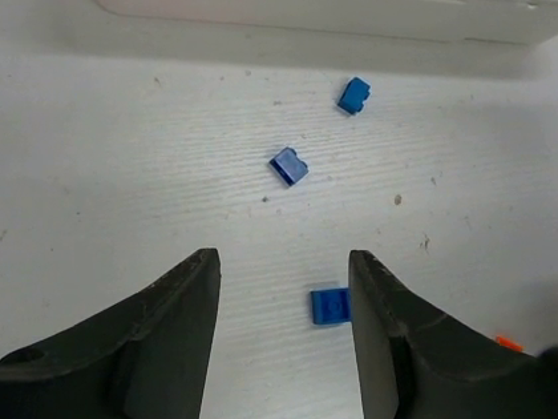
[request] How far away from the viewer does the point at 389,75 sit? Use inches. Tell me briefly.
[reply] Seen from the camera, the point at 389,75 lies at a depth of 10.9 in.
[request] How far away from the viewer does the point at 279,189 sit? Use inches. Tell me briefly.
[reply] Seen from the camera, the point at 279,189 lies at a depth of 9.8 in.
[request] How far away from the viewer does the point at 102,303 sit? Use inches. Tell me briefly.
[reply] Seen from the camera, the point at 102,303 lies at a depth of 8.7 in.
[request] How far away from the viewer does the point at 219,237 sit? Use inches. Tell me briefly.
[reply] Seen from the camera, the point at 219,237 lies at a depth of 9.4 in.
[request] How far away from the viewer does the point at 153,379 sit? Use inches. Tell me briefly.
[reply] Seen from the camera, the point at 153,379 lies at a depth of 3.4 in.
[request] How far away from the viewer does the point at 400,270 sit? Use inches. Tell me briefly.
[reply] Seen from the camera, the point at 400,270 lies at a depth of 10.2 in.
